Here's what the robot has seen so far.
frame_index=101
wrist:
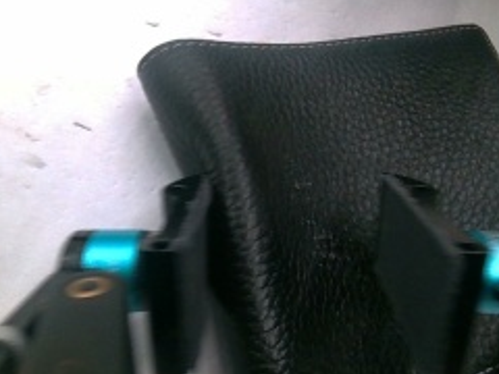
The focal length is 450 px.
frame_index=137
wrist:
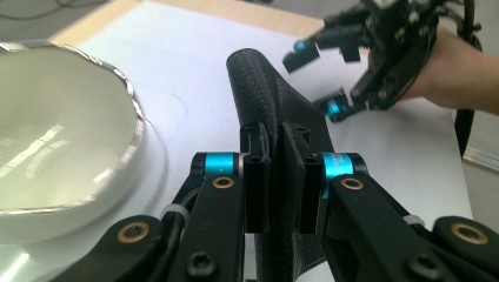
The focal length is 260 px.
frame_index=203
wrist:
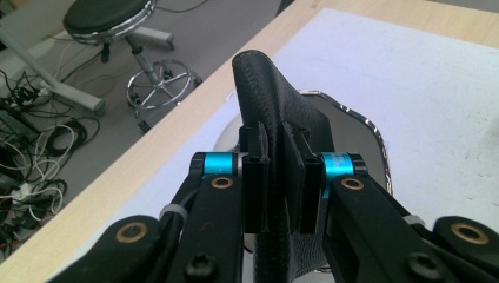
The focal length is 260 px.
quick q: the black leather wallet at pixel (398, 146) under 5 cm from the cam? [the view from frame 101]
no
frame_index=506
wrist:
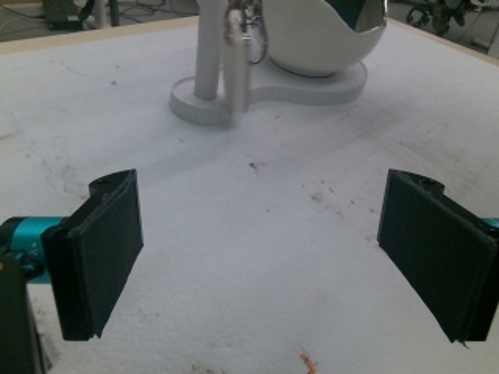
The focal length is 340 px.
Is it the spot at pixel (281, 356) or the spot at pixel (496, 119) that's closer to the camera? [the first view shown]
the spot at pixel (281, 356)
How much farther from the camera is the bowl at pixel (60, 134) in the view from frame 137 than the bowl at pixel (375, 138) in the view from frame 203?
6 cm
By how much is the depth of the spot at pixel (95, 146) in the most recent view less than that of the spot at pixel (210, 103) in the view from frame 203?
13 cm
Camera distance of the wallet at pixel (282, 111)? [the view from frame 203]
11 cm
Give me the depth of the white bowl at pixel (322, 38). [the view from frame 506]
30 cm
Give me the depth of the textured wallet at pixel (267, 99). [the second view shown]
12 cm
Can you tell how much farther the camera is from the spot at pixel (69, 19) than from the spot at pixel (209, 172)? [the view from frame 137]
141 cm
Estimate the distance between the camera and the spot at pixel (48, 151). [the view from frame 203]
121 cm
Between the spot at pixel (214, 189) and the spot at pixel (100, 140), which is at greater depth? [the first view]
the spot at pixel (100, 140)
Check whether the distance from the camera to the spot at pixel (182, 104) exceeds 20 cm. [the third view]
yes
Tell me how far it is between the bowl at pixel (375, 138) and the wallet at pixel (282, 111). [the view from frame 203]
10 cm
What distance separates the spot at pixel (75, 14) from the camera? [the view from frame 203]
86 cm
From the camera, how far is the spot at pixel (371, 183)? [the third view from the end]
7 cm
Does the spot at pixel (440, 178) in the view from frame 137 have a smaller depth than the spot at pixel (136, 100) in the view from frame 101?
no
